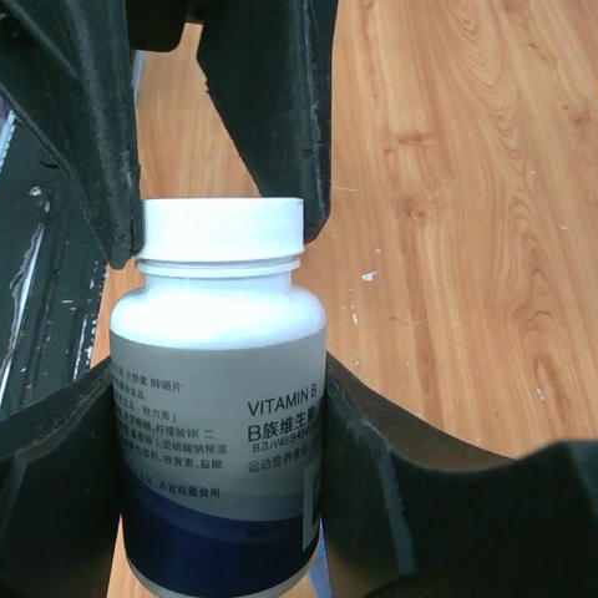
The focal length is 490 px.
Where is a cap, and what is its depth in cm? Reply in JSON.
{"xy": [219, 229], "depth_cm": 9.3}
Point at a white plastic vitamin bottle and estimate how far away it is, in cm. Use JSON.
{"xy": [219, 345], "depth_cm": 9.1}
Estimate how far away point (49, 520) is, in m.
0.080
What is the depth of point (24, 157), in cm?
46.7
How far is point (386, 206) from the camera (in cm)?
44.9
